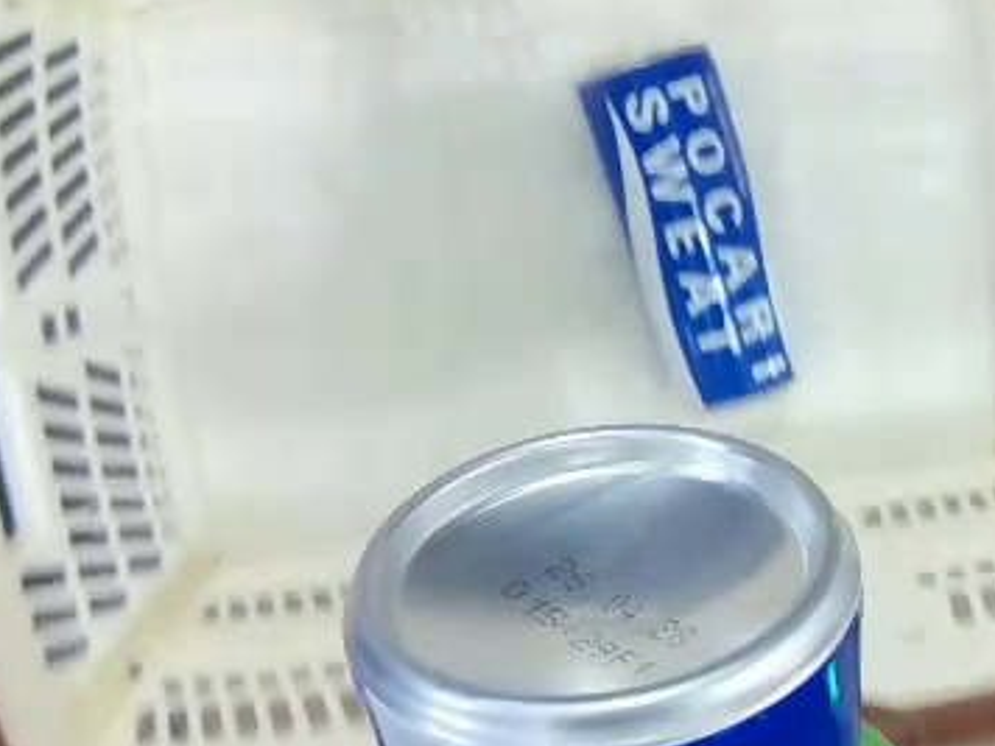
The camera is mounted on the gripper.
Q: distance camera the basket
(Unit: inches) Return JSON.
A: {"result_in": 15.2}
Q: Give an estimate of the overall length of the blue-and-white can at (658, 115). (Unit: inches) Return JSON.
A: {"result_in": 5.4}
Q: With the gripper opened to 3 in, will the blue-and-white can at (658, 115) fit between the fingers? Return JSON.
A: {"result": true}
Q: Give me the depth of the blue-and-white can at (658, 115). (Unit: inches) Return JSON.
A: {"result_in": 14.8}
